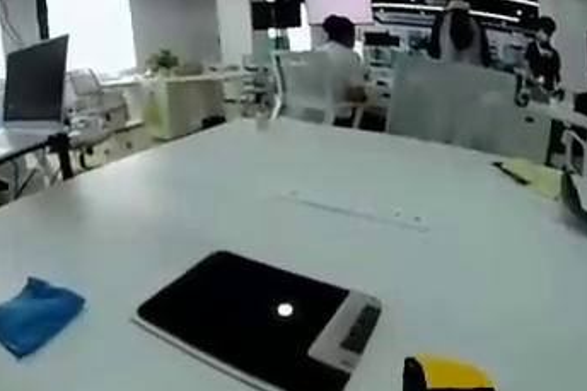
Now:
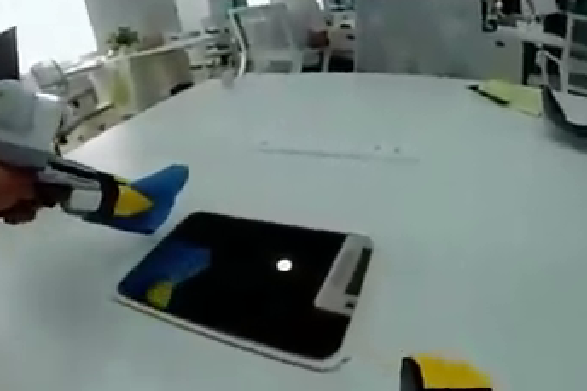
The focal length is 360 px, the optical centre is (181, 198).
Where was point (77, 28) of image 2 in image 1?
[120, 42]
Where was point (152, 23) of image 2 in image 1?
[194, 50]
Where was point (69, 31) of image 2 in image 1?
[111, 44]
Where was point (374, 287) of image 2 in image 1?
[377, 346]
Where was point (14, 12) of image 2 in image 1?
[63, 16]
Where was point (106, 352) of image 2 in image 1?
[116, 368]
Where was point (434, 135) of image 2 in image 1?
[453, 207]
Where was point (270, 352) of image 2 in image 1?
out of view
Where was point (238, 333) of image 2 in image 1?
[244, 370]
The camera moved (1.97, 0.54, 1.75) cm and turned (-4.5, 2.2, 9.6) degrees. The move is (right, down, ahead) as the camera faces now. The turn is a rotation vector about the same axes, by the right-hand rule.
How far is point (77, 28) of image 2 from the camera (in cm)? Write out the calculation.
Same point in image 1: (120, 42)
Lens distortion: too large to triangulate
Depth by eye: about 461.0 cm
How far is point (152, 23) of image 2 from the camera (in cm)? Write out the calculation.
Same point in image 1: (194, 50)
Lens distortion: too large to triangulate
Depth by eye: about 562.2 cm
